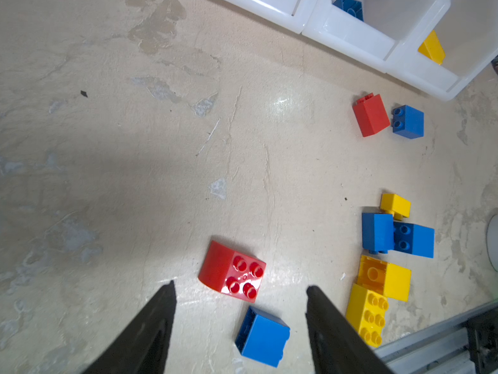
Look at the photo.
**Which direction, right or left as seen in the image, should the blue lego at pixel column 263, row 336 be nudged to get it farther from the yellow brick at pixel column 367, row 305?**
Left.

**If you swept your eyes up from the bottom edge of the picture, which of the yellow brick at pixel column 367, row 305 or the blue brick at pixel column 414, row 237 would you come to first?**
The yellow brick.

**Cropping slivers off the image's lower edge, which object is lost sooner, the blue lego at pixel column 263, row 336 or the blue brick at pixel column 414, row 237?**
The blue lego.

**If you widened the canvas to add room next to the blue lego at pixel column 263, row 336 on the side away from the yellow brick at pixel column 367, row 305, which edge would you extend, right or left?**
Left.

